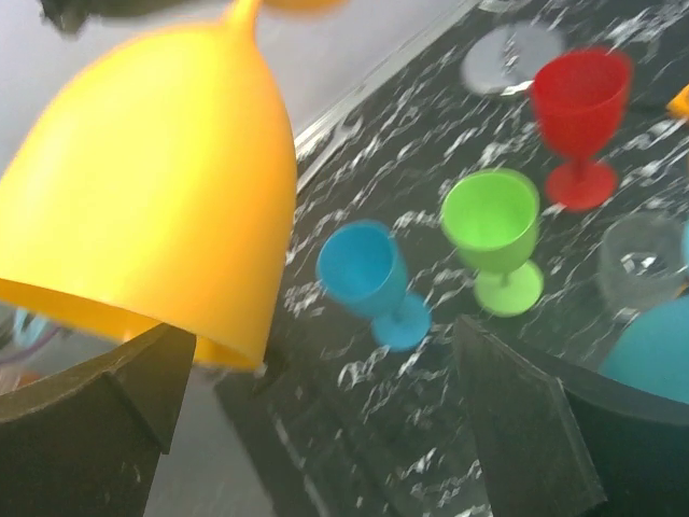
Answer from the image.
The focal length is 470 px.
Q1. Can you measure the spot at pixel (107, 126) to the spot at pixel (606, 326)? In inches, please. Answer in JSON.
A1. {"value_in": 20.2}

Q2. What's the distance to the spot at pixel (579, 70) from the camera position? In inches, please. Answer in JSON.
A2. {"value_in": 18.9}

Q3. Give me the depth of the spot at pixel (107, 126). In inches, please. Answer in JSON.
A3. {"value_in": 5.1}

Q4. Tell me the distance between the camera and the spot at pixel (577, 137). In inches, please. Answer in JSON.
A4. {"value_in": 18.3}

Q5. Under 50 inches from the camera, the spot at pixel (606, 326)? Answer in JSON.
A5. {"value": true}

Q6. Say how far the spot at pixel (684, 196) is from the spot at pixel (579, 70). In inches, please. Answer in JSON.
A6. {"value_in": 7.5}

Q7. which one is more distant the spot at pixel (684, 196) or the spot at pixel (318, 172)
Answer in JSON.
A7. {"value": "spot at pixel (318, 172)"}

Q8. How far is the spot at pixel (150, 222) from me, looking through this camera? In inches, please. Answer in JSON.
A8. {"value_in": 4.9}

